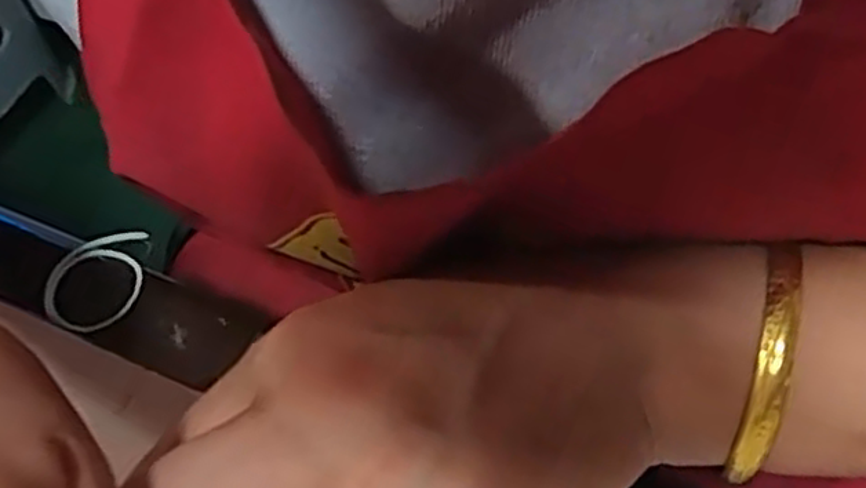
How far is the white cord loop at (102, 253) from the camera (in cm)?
29.3
